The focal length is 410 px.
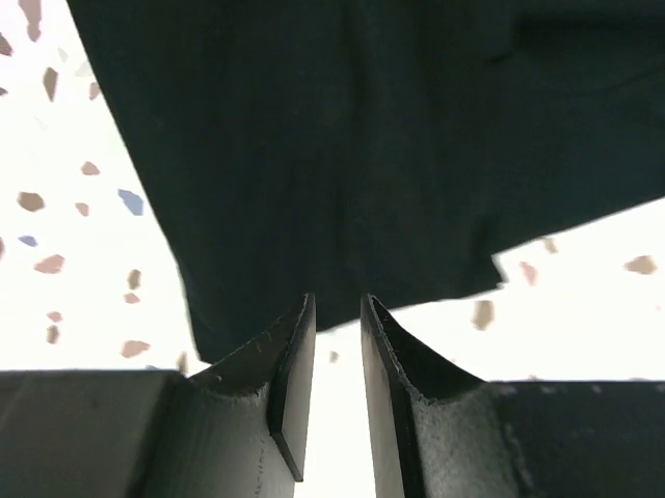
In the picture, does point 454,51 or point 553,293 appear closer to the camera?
point 454,51

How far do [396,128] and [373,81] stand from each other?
28mm

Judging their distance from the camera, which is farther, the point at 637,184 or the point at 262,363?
the point at 637,184

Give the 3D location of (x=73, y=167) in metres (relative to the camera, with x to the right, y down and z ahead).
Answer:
(-0.157, -0.052, 0.238)

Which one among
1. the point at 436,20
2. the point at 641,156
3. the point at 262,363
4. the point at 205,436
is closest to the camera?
the point at 205,436

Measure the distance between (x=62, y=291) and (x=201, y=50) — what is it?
0.554 feet

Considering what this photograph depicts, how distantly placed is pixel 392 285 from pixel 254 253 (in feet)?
0.281

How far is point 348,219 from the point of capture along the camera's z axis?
0.241m

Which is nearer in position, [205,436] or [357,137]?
[205,436]

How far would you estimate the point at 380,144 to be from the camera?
23.1cm

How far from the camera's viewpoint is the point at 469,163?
23.4 cm

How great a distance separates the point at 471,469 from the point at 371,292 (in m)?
0.209

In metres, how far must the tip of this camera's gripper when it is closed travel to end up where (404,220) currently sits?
0.106

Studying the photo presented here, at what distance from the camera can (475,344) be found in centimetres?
26.1

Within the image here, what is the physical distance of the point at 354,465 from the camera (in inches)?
10.94

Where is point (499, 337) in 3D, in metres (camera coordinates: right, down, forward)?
(0.101, 0.052, 0.260)

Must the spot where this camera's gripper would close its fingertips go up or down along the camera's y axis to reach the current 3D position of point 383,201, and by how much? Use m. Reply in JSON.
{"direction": "up", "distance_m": 0.049}

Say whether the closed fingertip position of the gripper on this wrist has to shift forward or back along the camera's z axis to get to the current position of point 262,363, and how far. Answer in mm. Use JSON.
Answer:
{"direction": "back", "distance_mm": 65}

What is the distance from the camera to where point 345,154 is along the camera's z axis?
23.2 centimetres

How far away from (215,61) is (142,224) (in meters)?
0.104

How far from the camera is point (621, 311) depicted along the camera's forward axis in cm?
25.7

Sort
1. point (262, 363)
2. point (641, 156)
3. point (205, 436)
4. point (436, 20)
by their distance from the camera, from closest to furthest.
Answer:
1. point (205, 436)
2. point (262, 363)
3. point (436, 20)
4. point (641, 156)

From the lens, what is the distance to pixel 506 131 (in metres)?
0.230

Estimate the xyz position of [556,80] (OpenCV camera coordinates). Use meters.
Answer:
(0.119, -0.097, 0.223)

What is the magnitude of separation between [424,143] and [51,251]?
23.3cm

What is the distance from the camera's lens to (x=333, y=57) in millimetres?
221

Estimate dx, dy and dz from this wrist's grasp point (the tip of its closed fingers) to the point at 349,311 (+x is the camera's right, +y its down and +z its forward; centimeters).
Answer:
(0.7, 1.7, 10.4)
